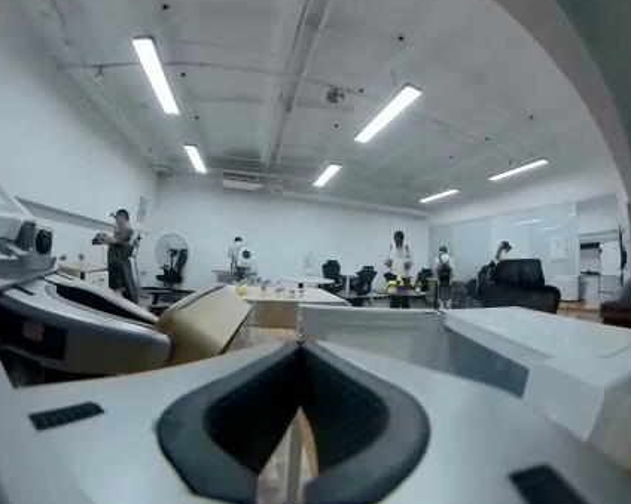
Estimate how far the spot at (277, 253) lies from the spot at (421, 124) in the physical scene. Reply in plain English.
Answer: I'd say 4.13 m.
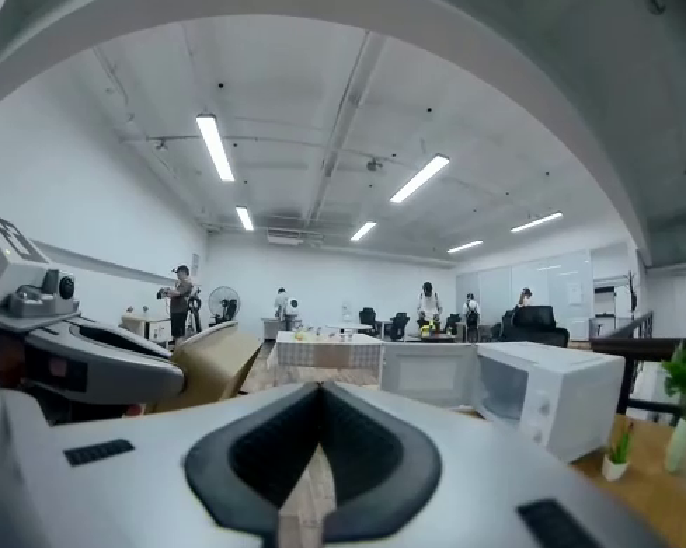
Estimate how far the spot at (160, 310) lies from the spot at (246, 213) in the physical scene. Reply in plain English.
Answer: I'd say 2.59 m.
